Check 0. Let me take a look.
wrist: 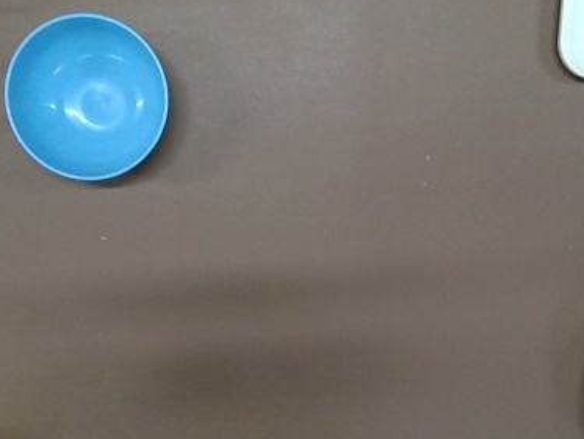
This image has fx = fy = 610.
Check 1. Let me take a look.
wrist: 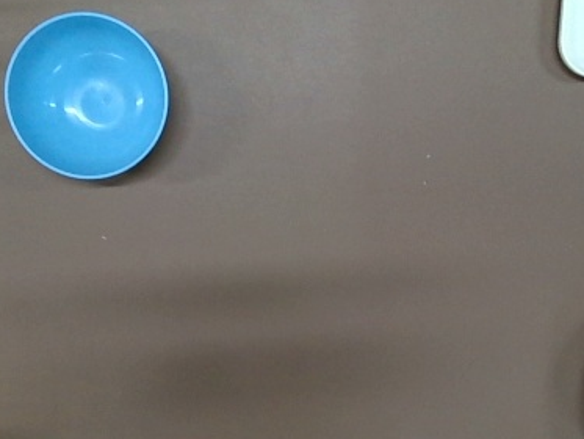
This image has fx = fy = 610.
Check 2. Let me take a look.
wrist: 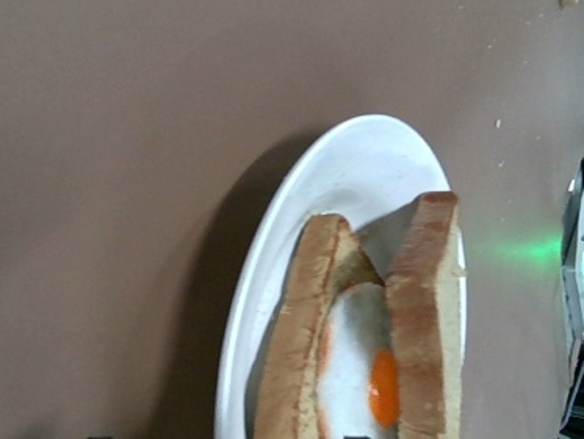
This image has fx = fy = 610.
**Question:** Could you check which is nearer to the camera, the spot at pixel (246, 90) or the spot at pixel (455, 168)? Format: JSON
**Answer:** {"answer": "spot at pixel (246, 90)"}

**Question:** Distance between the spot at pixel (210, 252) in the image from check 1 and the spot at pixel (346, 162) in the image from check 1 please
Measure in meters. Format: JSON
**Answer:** {"answer_m": 0.150}

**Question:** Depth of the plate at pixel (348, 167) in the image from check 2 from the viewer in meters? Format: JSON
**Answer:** {"answer_m": 0.266}

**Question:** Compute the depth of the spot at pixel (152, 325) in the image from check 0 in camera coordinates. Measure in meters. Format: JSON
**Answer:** {"answer_m": 0.565}

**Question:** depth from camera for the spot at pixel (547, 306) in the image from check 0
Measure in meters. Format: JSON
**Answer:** {"answer_m": 0.585}

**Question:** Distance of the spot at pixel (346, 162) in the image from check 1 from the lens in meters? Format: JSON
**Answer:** {"answer_m": 0.559}

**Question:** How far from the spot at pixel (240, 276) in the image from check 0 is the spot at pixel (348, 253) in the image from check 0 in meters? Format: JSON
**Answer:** {"answer_m": 0.103}

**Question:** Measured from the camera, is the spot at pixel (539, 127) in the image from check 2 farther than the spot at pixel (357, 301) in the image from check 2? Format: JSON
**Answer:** {"answer": true}

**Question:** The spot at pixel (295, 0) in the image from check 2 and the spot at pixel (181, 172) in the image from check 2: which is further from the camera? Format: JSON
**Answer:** {"answer": "spot at pixel (295, 0) in the image from check 2"}

